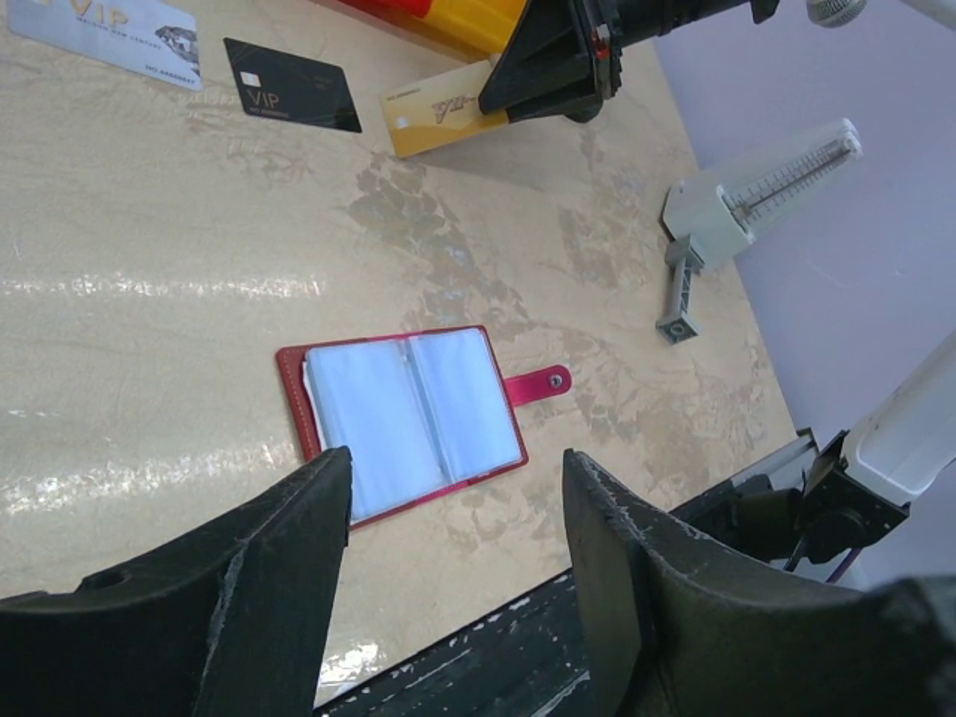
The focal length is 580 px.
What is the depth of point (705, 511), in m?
0.542
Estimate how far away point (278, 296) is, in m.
0.323
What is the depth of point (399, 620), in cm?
31.2
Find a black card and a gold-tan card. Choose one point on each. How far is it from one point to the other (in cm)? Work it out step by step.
Black card: at (280, 85), depth ≈ 36.8 cm
Gold-tan card: at (433, 112), depth ≈ 41.8 cm
Gap in the image plane ≈ 9.4 cm
Depth gap = 41.8 - 36.8 = 5.0 cm
Total distance = sqrt(gap in the image plane^2 + depth gap^2) = sqrt(9.4^2 + 5.0^2) = 10.6 cm
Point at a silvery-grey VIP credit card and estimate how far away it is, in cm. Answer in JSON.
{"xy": [141, 36], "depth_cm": 31.4}
